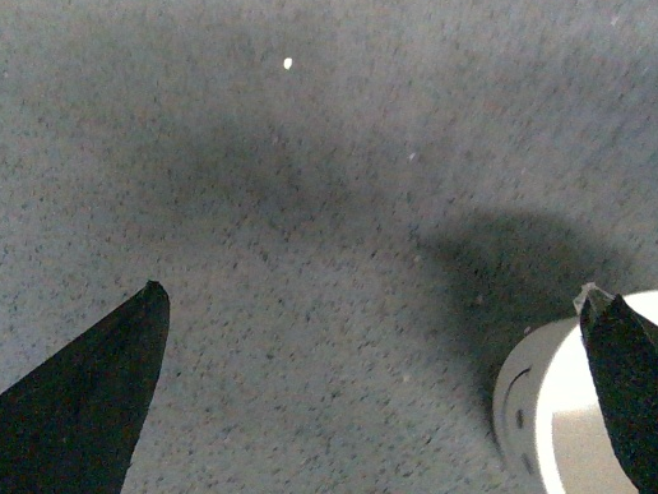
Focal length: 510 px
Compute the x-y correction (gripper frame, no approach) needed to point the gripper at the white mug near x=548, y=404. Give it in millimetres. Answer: The gripper should go 60 mm to the right and 63 mm down.
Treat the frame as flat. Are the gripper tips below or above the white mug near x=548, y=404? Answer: The gripper tips appear above the white mug near x=548, y=404 in the frame.
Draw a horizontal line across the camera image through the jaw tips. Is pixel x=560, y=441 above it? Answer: No.
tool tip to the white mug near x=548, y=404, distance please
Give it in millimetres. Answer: It measures 91 mm.
